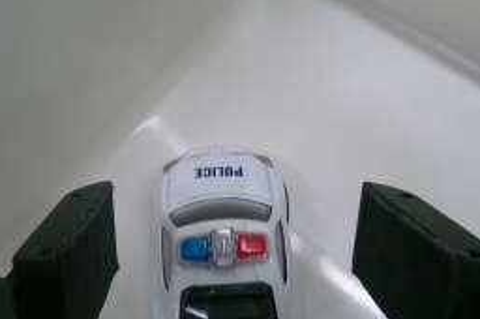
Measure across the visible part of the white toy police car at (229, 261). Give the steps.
Physical size ≈ 3.6 cm
Edges: (158, 261), (289, 261)
Apparent size = 289 - 158 = 131 px
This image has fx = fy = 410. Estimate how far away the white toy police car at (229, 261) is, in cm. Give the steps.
Depth = focal length * physical size / apparent size = 410 * 3.6 / 131 = 11.3 cm
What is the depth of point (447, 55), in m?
0.15
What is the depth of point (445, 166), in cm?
14.0
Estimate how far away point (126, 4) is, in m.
0.11
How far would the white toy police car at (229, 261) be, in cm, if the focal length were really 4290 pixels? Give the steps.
Depth = focal length * physical size / apparent size = 4290 * 3.6 / 131 = 117.9 cm
